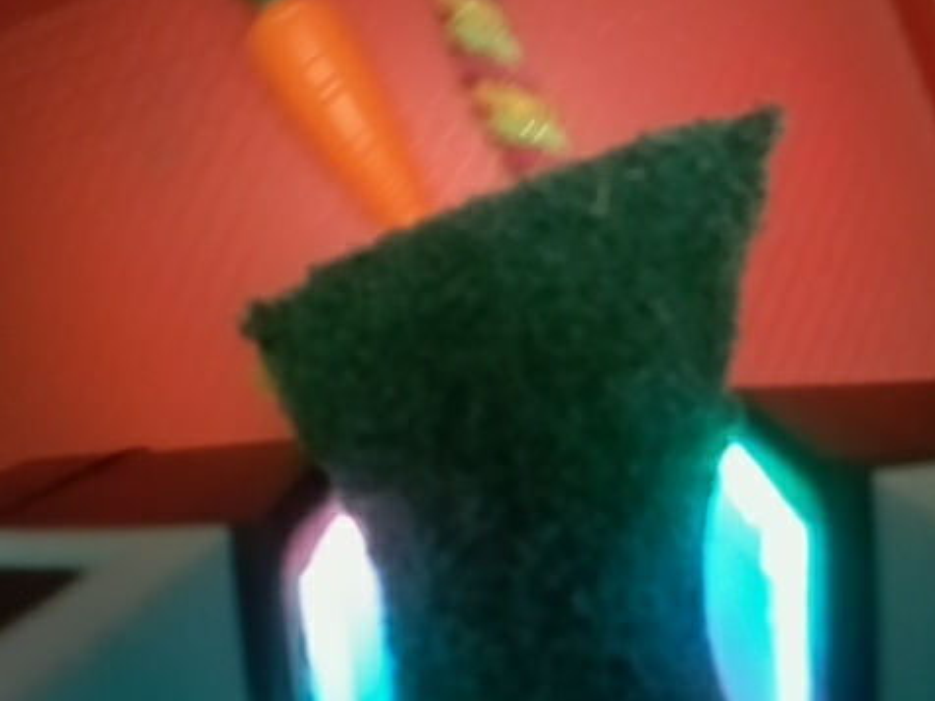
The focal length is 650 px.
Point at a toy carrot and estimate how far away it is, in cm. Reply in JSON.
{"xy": [303, 48], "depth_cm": 18.2}
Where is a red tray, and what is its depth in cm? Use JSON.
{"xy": [138, 195], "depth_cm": 19.7}
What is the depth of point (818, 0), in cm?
22.3
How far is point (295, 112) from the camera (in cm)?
18.8
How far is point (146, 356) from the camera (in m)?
0.20
